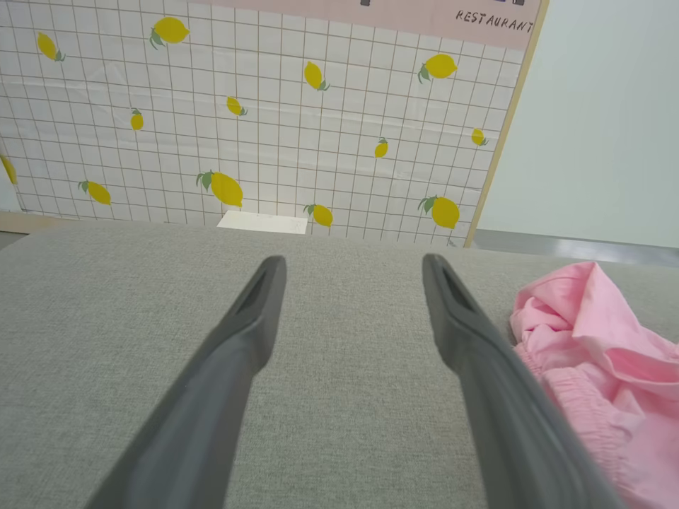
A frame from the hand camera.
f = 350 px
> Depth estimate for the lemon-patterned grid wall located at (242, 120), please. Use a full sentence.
The lemon-patterned grid wall located at (242, 120) has a depth from the camera of 31 in.
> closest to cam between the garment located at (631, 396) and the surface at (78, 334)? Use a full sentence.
Of the garment located at (631, 396) and the surface at (78, 334), the lower depth value goes to the garment located at (631, 396).
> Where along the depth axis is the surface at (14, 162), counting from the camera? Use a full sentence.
The surface at (14, 162) appears at a camera distance of 33 in.
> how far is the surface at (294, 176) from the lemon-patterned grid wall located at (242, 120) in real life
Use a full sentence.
The actual distance between the lemon-patterned grid wall located at (242, 120) and the surface at (294, 176) is close to 7 in.
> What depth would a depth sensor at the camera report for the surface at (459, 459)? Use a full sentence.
The range from the camera to the surface at (459, 459) is 8 in.
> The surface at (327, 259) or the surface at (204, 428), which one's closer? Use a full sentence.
Weighing the surface at (204, 428) against the surface at (327, 259) for camera distance, the nearer is the surface at (204, 428).
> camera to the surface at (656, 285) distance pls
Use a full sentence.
In this image, the depth of the surface at (656, 285) is roughly 16 in.
